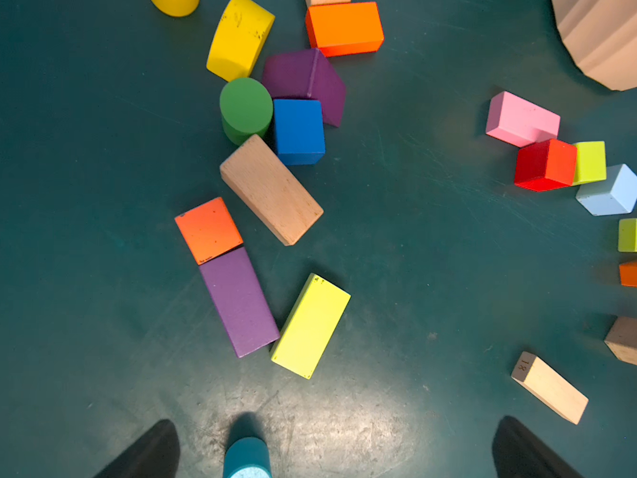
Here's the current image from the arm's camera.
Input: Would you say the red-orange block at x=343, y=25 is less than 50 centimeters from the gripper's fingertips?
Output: Yes.
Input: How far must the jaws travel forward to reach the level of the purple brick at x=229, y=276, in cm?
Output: 10.5 centimeters more.
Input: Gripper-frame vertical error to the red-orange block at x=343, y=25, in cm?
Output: It's 11.5 centimeters up.
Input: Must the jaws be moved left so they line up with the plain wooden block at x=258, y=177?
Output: Yes.
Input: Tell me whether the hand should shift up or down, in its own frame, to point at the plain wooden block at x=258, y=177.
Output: Move up.
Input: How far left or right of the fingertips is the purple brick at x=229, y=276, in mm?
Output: I'd say 65 millimeters to the left.
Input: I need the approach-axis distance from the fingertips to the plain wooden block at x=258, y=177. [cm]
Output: About 12.1 centimeters, forward only.
